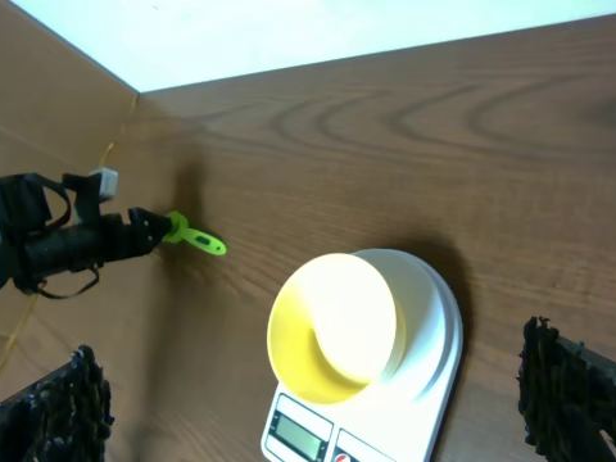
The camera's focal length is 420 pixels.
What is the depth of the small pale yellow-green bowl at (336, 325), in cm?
34.0
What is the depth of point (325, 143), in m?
0.530
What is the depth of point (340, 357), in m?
0.356
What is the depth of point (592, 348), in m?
0.289
